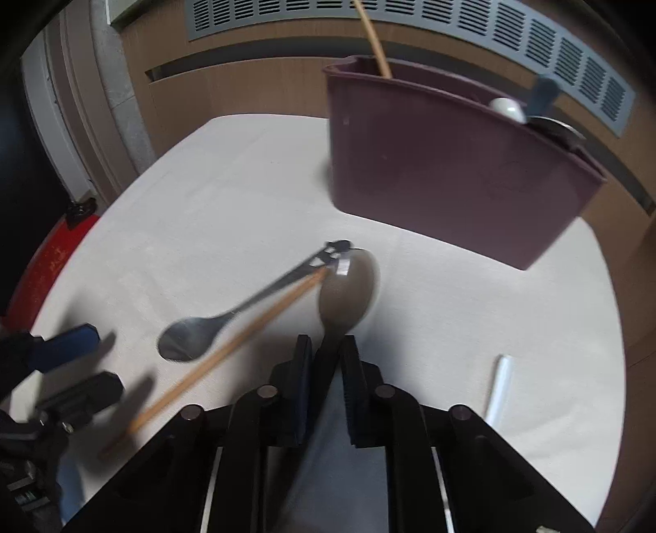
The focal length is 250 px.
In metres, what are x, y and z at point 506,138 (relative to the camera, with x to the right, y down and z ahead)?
(0.091, -0.070, 0.089)

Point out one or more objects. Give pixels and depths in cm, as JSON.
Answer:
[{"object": "bench", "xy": [246, 172], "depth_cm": 21.4}, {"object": "big spoon", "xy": [349, 287], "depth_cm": 14.7}, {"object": "purple holder", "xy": [451, 172], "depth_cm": 12.2}]

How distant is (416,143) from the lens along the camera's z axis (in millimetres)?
116

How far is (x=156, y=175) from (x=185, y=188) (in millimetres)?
71

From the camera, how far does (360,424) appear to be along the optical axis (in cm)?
6.9

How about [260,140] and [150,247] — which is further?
[260,140]

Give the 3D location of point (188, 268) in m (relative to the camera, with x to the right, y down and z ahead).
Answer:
(-0.095, -0.007, 0.156)

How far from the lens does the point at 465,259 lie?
0.161 metres

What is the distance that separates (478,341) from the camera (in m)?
0.129

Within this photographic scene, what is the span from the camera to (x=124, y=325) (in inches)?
5.15

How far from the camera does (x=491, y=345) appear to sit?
12.8cm

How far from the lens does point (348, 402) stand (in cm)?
8.1

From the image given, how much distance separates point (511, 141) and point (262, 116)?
12.34 inches

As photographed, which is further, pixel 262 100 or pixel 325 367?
pixel 262 100

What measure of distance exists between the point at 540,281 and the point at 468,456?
0.179m

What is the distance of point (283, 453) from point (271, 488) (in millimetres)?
21

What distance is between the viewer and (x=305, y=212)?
7.21 inches

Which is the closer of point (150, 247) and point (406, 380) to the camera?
point (406, 380)
